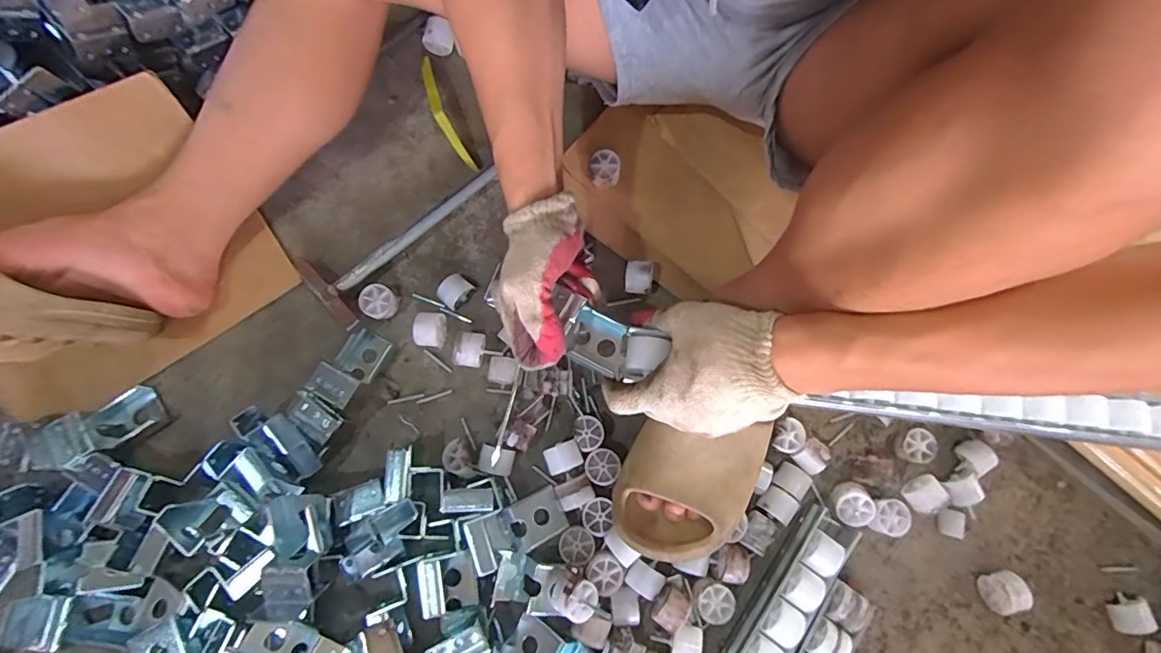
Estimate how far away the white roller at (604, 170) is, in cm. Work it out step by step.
Edge pixels: (604, 148), (604, 187)
True size ~ 4.2 cm
Size in the image = 187 - 148 = 39 px
Focal length ~ 520 px
Depth = focal length * true size / size in the image = 520 * 4.2 / 39 = 56.0 cm
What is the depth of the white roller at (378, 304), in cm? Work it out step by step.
Edge pixels: (357, 301), (399, 301)
True size ~ 4.5 cm
Size in the image = 399 - 357 = 42 px
Depth = focal length * true size / size in the image = 520 * 4.5 / 42 = 55.7 cm
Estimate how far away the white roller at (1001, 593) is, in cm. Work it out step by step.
Edge pixels: (978, 593), (1032, 593)
True size ~ 5.2 cm
Size in the image = 1032 - 978 = 54 px
Depth = focal length * true size / size in the image = 520 * 5.2 / 54 = 50.1 cm
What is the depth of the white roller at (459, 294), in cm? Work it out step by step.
Edge pixels: (467, 278), (443, 303)
True size ~ 3.7 cm
Size in the image = sqrt((467 - 443)**2 + (303 - 278)**2) = 35 px
Depth = focal length * true size / size in the image = 520 * 3.7 / 35 = 55.0 cm
